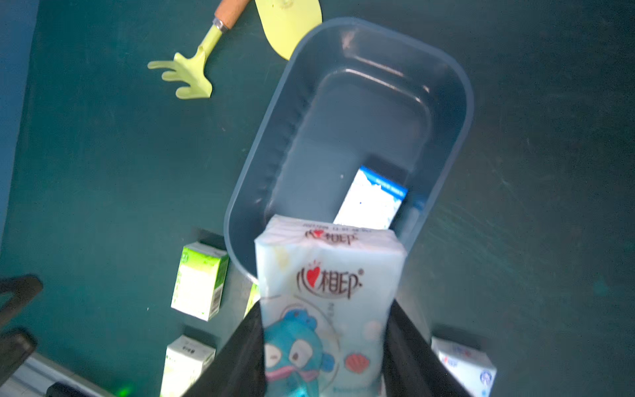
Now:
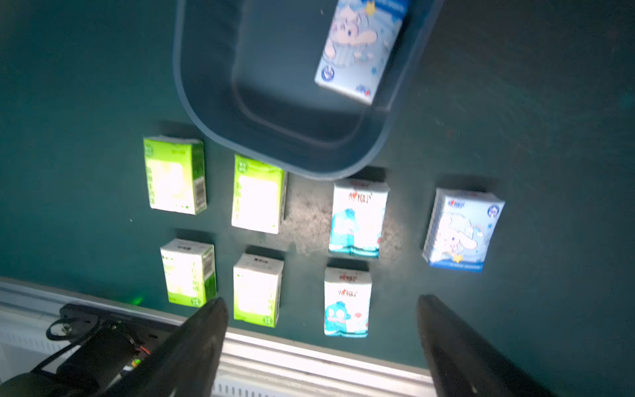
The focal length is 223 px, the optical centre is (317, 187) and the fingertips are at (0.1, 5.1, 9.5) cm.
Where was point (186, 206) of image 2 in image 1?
[202, 312]
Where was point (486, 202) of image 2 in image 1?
[478, 366]
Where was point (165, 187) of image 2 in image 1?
[189, 291]
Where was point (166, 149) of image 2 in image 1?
[199, 259]
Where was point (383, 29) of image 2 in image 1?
[387, 205]
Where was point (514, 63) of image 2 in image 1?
[496, 239]
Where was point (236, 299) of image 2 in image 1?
out of view
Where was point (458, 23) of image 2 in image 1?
[447, 200]
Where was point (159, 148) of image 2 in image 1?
[193, 257]
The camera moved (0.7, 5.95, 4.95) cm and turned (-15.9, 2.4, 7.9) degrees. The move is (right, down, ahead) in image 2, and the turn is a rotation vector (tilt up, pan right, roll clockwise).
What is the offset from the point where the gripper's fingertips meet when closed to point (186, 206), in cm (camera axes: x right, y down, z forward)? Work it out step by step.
In image 1: (202, 312)
Lens distortion: small, but non-square pixels can throw off triangulation
Depth by eye ≈ 23.7 cm
Right of the camera ≈ -13.9 cm
Down from the camera ≈ 1.8 cm
Offset = (right, down, depth) − fingertips = (-13.9, 1.8, 23.7) − (0.1, 5.1, 9.5) = (-14.0, -3.3, 14.2) cm
Between the fingers? no
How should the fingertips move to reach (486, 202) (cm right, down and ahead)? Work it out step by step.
In image 1: (478, 366)
Lens distortion: small, but non-square pixels can throw off triangulation
Depth by eye ≈ 20.5 cm
Right of the camera = (x − centre x) × depth ÷ focal length = (486 − 317) × 20.5 ÷ 223 = 15.5 cm
Down from the camera = (y − centre y) × depth ÷ focal length = (202 − 187) × 20.5 ÷ 223 = 1.4 cm
Offset = (right, down, depth) − fingertips = (15.5, 1.4, 20.5) − (0.1, 5.1, 9.5) = (15.4, -3.7, 11.0) cm
Between the fingers? no
